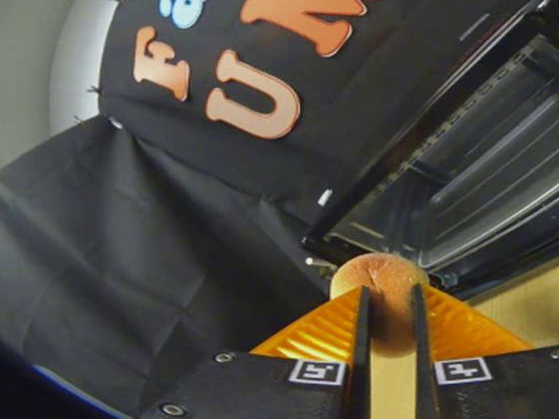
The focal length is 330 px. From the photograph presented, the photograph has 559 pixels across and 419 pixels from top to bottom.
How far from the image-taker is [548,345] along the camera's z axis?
0.173m

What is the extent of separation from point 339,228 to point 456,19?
2.070 feet

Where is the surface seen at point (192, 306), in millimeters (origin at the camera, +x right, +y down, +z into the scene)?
(-339, 396, 1122)

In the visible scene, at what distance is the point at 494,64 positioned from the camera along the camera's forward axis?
144 millimetres

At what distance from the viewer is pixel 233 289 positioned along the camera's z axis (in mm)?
1225

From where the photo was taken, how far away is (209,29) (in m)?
0.795

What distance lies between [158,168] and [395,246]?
3.887ft

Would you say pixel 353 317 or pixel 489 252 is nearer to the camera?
pixel 353 317

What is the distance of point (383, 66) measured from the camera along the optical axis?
70.6 centimetres

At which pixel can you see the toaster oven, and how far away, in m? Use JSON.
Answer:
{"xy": [533, 143], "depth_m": 0.239}

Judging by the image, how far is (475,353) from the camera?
0.076 metres

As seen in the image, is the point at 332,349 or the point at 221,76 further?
the point at 221,76

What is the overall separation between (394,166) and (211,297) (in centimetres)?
108.3

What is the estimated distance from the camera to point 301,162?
1.097 metres

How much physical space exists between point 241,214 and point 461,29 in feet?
3.639

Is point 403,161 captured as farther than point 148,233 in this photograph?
No

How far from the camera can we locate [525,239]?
8.79 inches

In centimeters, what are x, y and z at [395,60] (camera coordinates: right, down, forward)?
(26.0, -42.0, 68.1)
